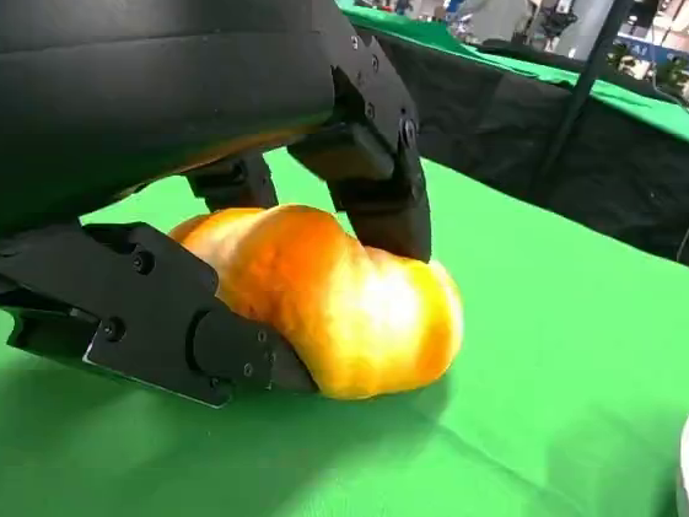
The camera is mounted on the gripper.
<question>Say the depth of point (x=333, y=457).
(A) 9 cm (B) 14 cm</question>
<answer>(B)</answer>
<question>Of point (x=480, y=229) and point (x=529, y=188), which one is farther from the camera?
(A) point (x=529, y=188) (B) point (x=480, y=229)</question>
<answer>(A)</answer>
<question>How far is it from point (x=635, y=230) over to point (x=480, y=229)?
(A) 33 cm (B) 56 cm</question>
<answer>(B)</answer>
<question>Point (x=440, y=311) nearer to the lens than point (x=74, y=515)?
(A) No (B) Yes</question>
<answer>(A)</answer>
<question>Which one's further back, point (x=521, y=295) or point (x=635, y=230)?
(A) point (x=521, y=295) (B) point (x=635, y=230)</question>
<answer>(B)</answer>
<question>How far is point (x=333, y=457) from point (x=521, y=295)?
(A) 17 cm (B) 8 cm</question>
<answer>(A)</answer>
